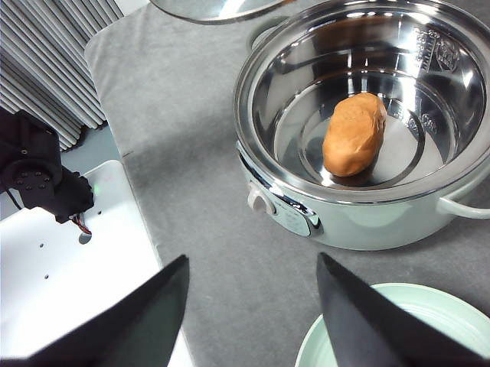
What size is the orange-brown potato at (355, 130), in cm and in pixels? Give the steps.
True size: about 8.8 cm
Endpoints: (341, 176), (368, 93)
Size in pixels = sqrt((368 - 341)^2 + (176 - 93)^2) = 87 px
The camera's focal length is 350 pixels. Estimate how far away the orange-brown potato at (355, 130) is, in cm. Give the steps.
Distance = focal length * true size / size in pixels = 350 * 8.8 / 87 = 35.4 cm
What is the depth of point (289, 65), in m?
0.40
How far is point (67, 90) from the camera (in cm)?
148.8
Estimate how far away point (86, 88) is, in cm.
151.6
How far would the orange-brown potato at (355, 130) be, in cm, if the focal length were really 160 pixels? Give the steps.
Distance = focal length * true size / size in pixels = 160 * 8.8 / 87 = 16.2 cm
